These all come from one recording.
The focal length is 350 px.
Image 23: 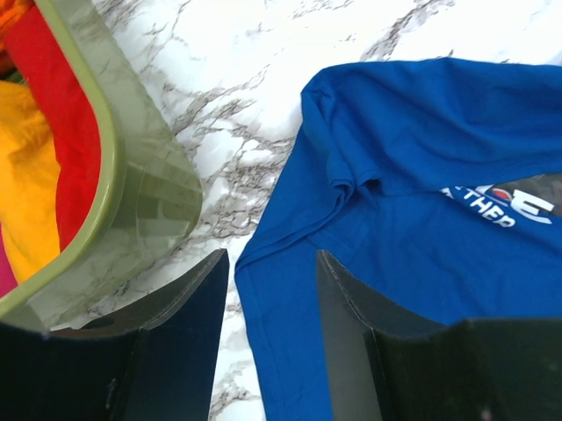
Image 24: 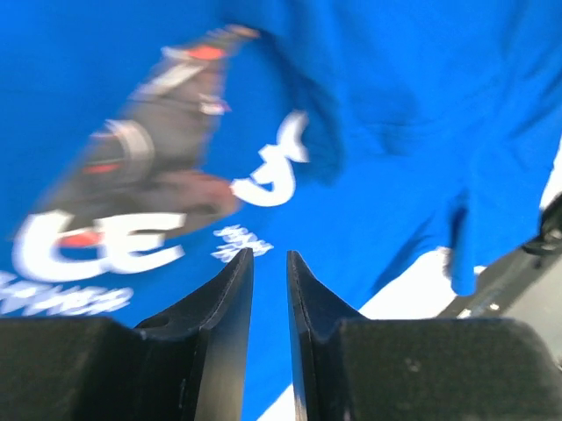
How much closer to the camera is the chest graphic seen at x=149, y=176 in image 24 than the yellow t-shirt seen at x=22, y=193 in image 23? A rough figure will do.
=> 14 cm
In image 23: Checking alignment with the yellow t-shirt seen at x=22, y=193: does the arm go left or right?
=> Left
